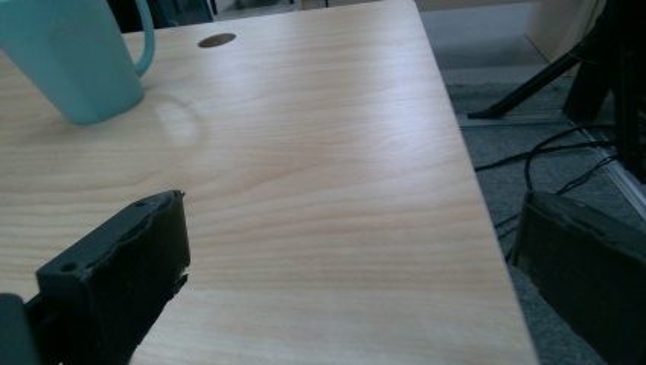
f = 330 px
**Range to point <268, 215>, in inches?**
7.0in.

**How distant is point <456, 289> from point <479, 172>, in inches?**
41.2in.

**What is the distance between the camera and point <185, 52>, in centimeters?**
40.4cm.

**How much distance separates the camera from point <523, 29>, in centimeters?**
186.7cm.

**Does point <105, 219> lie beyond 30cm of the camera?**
No.

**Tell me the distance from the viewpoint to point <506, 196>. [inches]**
38.7in.

